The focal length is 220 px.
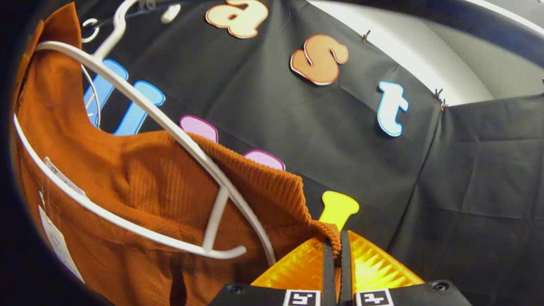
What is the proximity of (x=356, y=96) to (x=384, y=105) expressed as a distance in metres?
0.142

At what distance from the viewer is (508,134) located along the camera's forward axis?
52.5 centimetres

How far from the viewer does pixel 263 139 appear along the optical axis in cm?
66.0

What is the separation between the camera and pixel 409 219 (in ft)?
2.391

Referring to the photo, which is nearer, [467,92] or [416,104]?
[416,104]

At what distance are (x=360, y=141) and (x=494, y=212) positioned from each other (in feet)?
2.076

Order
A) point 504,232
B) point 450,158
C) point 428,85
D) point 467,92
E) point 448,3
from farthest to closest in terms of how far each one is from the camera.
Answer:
point 467,92, point 428,85, point 450,158, point 504,232, point 448,3

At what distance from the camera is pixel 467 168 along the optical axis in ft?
2.150

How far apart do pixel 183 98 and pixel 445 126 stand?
1.200 meters

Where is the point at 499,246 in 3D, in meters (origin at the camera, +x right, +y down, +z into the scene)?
(0.728, 0.423, 0.374)

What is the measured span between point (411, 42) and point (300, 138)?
147.2 cm

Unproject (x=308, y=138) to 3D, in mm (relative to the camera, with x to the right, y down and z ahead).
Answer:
(118, -53, 694)

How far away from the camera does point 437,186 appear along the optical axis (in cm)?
73.0

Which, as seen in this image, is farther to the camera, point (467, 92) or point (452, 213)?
point (467, 92)

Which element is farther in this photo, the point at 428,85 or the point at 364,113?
the point at 428,85

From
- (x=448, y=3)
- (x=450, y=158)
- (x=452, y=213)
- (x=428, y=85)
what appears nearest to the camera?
(x=448, y=3)

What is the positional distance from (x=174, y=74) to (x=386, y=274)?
72.6 cm

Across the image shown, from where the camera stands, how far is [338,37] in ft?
2.543

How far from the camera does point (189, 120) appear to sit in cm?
61.4

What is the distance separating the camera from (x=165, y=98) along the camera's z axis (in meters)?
0.597

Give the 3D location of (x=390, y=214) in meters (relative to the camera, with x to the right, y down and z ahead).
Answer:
(0.447, 0.289, 0.741)

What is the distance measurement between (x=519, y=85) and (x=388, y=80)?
2143 millimetres

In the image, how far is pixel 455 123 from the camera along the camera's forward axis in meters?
0.822
